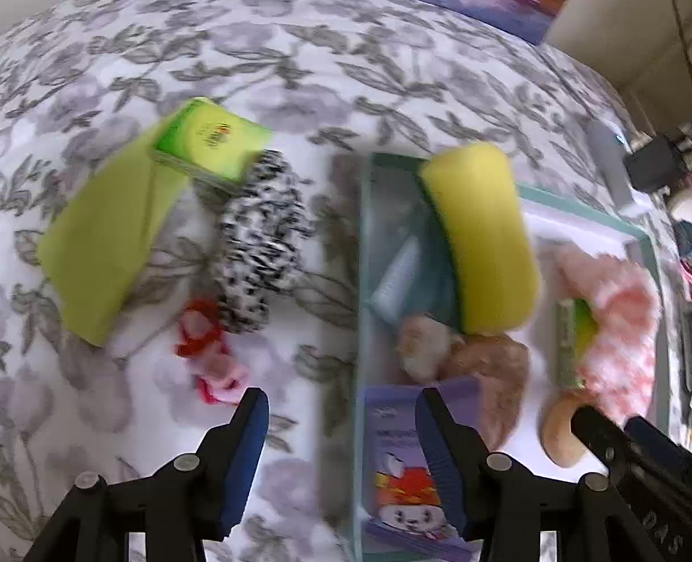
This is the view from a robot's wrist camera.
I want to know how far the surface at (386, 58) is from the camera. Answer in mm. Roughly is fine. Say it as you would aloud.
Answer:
two hundred seventy-two millimetres
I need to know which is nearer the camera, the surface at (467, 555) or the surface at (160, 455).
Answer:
the surface at (467, 555)
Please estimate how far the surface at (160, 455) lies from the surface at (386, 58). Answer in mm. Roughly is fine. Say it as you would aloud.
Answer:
three hundred fifty-two millimetres
